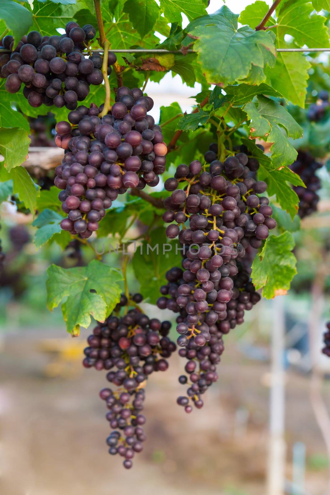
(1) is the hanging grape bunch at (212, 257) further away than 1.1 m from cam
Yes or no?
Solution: No.
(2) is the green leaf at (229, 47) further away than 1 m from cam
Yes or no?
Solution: No.
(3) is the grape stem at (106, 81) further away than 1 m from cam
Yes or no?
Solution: No.
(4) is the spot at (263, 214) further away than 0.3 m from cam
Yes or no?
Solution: Yes.
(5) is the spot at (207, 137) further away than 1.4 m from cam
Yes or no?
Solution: No.
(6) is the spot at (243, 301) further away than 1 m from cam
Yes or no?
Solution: No.
